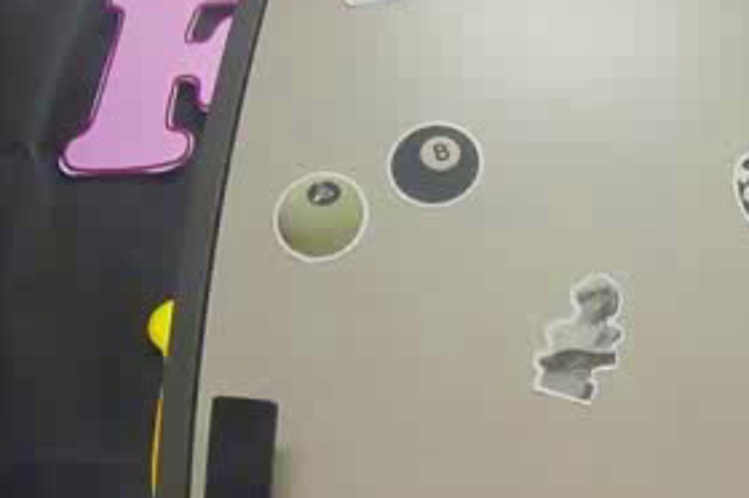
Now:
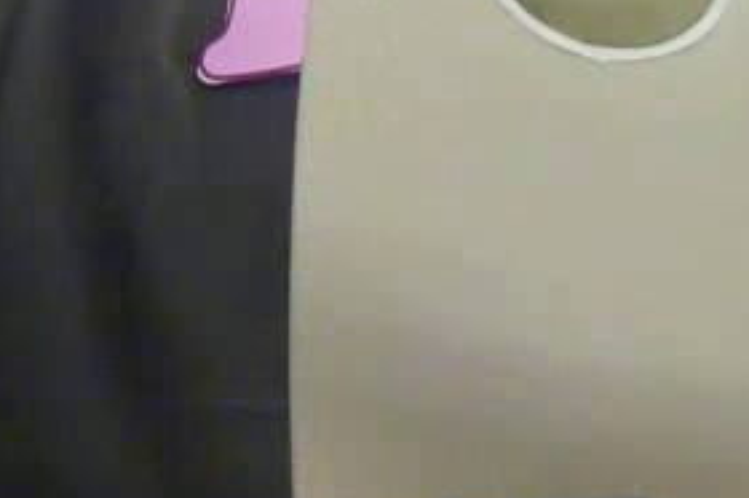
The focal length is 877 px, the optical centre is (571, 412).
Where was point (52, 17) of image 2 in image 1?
out of view
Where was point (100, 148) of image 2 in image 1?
out of view
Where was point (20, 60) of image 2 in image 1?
out of view
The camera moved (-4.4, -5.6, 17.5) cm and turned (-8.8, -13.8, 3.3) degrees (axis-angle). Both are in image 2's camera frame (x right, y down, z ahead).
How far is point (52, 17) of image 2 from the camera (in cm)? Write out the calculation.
In image 1: out of view, so can't triangulate
Depth ≈ 73.6 cm
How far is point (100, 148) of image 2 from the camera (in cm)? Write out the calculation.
In image 1: out of view, so can't triangulate
Depth ≈ 73.5 cm
